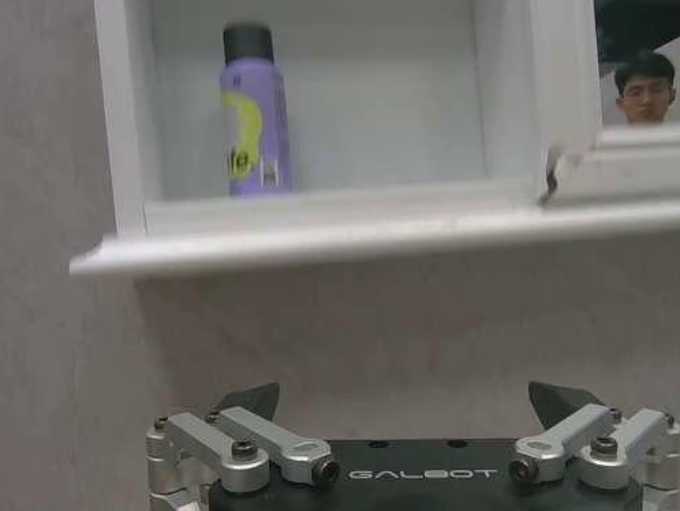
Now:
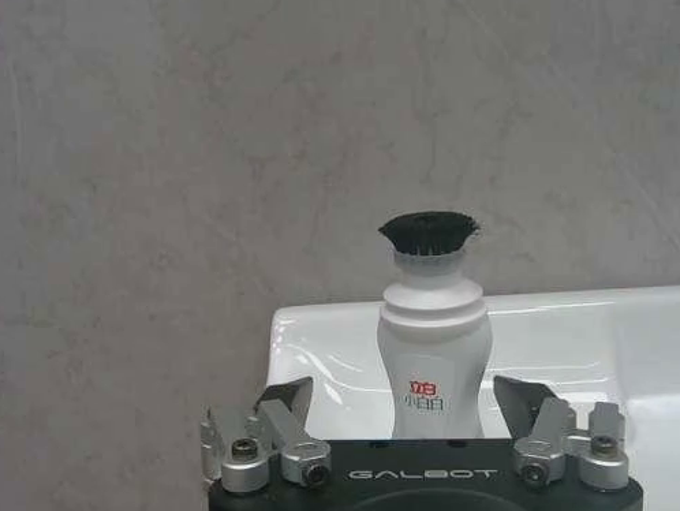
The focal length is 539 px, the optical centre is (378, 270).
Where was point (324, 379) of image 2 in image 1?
out of view
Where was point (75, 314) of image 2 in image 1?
out of view
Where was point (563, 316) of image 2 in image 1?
out of view
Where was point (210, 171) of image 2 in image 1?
out of view
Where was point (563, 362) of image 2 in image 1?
out of view
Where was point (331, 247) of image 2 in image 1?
out of view
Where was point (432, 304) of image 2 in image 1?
out of view
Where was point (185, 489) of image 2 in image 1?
out of view
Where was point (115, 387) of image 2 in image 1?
out of view
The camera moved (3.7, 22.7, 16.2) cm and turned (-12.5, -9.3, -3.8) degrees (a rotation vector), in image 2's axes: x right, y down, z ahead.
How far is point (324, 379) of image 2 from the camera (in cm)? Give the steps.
Same point in image 1: out of view, so can't triangulate
Depth by eye: about 32.2 cm
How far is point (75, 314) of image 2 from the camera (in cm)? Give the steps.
Same point in image 1: out of view, so can't triangulate
Depth by eye: about 36.0 cm
